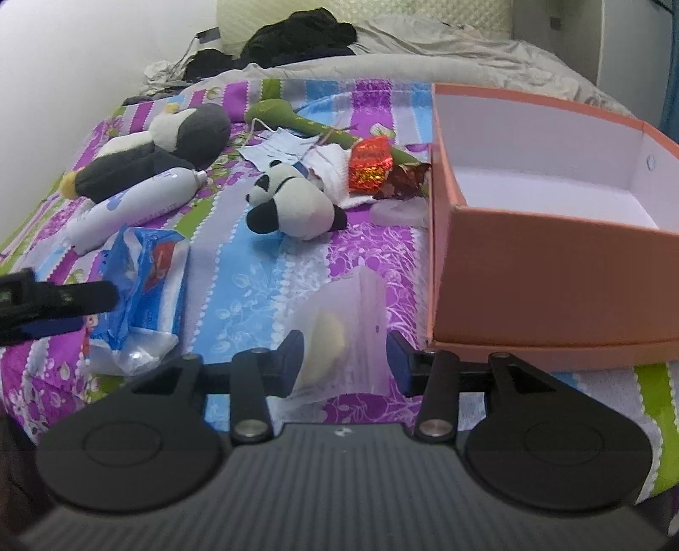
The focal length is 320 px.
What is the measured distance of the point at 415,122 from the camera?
1.719 feet

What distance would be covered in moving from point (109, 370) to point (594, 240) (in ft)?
1.082

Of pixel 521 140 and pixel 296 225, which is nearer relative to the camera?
pixel 296 225

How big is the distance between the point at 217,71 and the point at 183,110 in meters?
1.459

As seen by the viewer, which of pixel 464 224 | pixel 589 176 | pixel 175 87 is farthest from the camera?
pixel 175 87

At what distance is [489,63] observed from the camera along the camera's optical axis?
2.283 ft

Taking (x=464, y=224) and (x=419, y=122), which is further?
(x=419, y=122)

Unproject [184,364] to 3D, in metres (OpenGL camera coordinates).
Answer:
(-0.050, -0.031, -0.087)

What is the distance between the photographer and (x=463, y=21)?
1.366m

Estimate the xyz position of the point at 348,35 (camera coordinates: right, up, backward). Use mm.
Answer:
(21, 837, -922)

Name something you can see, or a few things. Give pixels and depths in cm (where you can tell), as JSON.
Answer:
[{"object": "translucent pouch", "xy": [344, 326]}, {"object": "striped bed", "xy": [237, 271], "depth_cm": 29.5}, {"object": "rigid orange box", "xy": [530, 254], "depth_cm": 12.1}, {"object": "fuzzy panda", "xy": [293, 203], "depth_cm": 28.4}]

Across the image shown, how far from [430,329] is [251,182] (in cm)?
33.4

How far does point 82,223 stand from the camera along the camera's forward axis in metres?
0.338

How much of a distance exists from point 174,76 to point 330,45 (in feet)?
4.019

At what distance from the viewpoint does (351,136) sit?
451 mm

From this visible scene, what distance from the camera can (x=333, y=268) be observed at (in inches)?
10.84

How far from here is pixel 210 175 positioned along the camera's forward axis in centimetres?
46.5

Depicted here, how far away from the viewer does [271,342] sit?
229 millimetres
